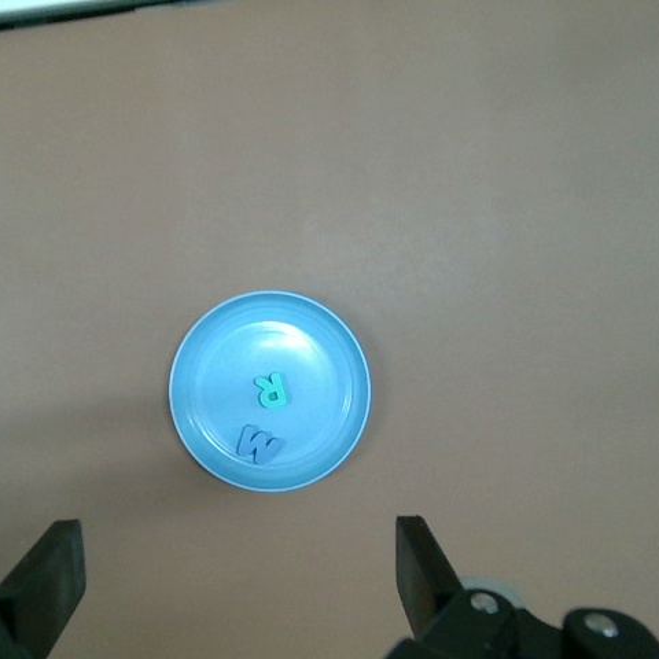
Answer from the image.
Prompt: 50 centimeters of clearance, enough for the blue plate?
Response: Yes.

